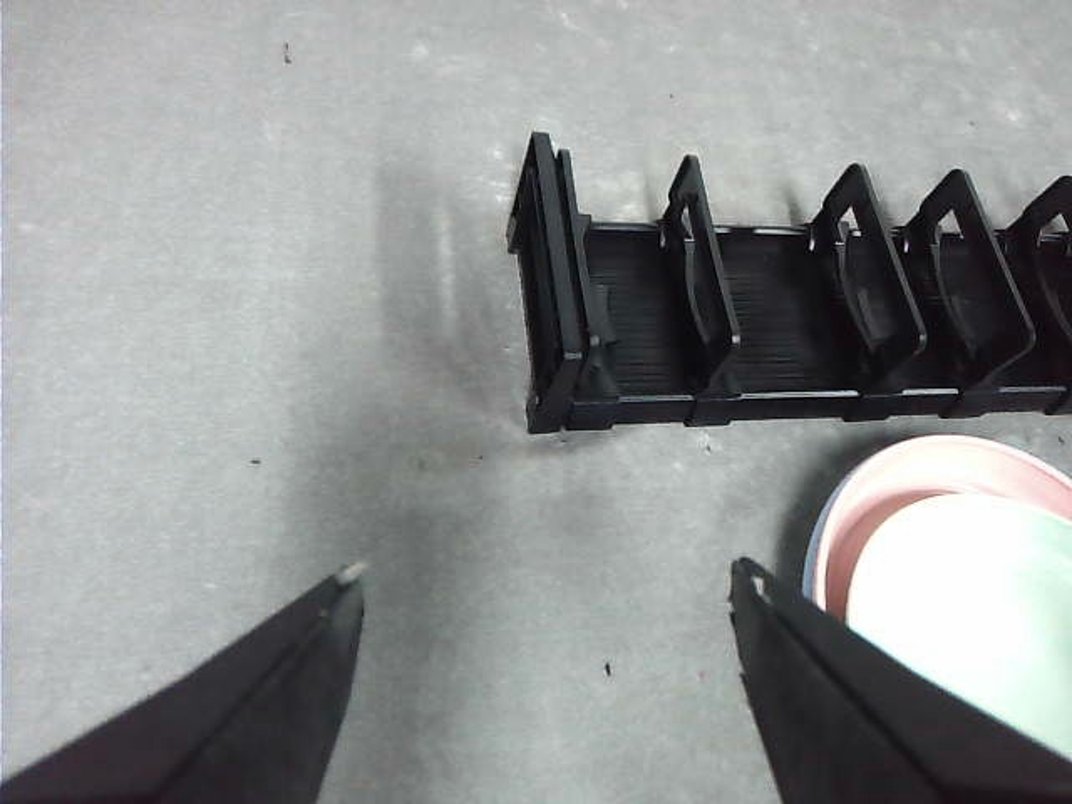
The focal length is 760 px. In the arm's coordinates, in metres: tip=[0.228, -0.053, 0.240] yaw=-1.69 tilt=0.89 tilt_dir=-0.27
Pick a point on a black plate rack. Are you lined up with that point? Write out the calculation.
Black plate rack: at (788, 335)
Spot straight below the gripper: (454, 740)
Error right in the picture ≈ 0.173 m
Error up in the picture ≈ 0.209 m
Picture right, in the arm's axes = (cos(yaw), sin(yaw)) = (cos(-1.69), sin(-1.69)) = (-0.119, -0.993)
Picture up, in the arm's axes = (-sin(yaw), cos(yaw)) = (0.993, -0.119)
Move = error right * picture right + error up * picture up = 0.173 * (-0.119, -0.993) + 0.209 * (0.993, -0.119) = (0.187, -0.197) m
Goal = tip + move = (0.228, -0.053) + (0.187, -0.197) = (0.415, -0.250) m
Distance to move = sqrt(0.187^2 + (-0.197)^2) = 0.272 m
Lined up (within 0.02 m)? 0.272 >= 0.02, so no
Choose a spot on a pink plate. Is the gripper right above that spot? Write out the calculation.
Pink plate: at (905, 486)
Spot straight below the gripper: (454, 740)
Error right in the picture ≈ 0.223 m
Error up in the picture ≈ 0.120 m
Picture right, in the arm's axes = (cos(yaw), sin(yaw)) = (cos(-1.69), sin(-1.69)) = (-0.119, -0.993)
Picture up, in the arm's axes = (-sin(yaw), cos(yaw)) = (0.993, -0.119)
Move = error right * picture right + error up * picture up = 0.223 * (-0.119, -0.993) + 0.120 * (0.993, -0.119) = (0.093, -0.236) m
Goal = tip + move = (0.228, -0.053) + (0.093, -0.236) = (0.321, -0.289) m
Distance to move = sqrt(0.093^2 + (-0.236)^2) = 0.254 m
Lined up (within 0.02 m)? 0.254 >= 0.02, so no
